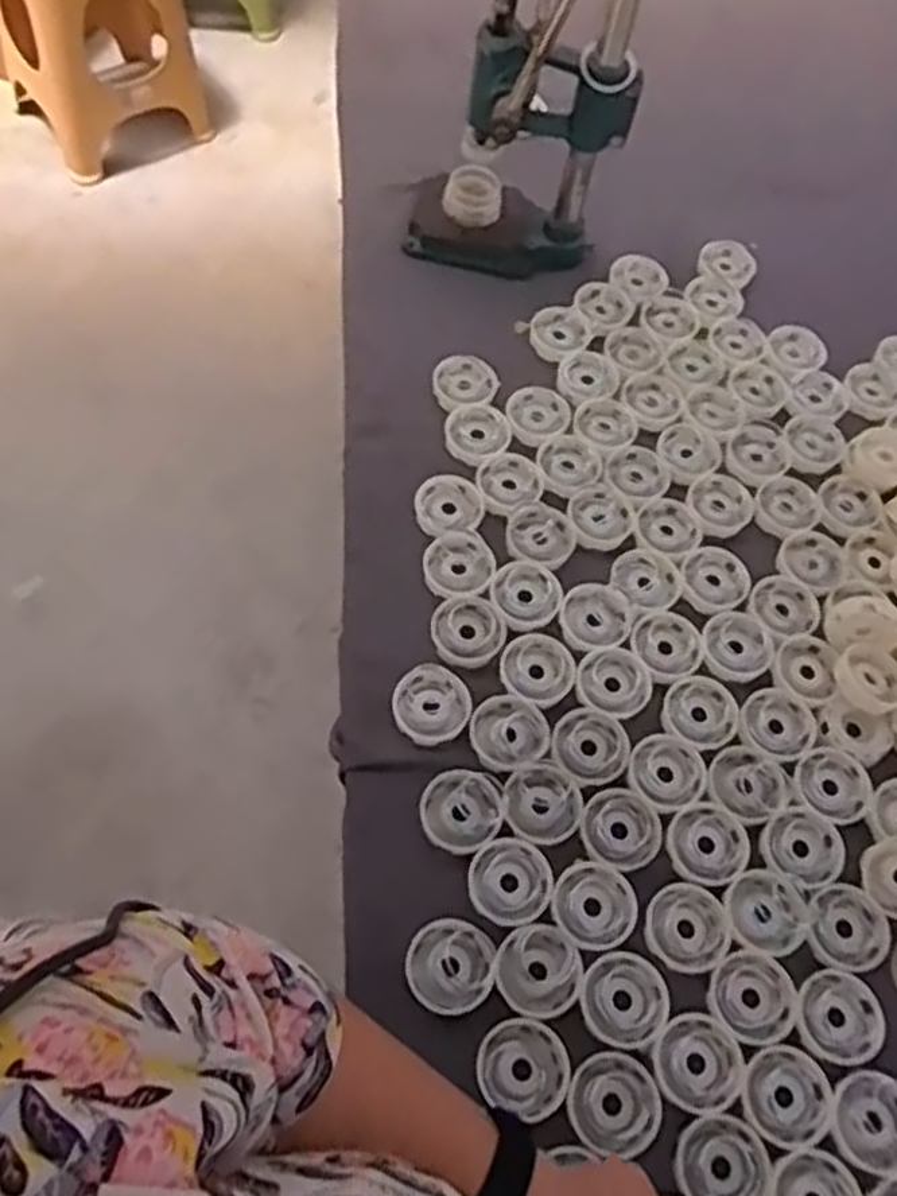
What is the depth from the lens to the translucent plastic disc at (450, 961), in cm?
67.8
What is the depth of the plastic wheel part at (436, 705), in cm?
76.6
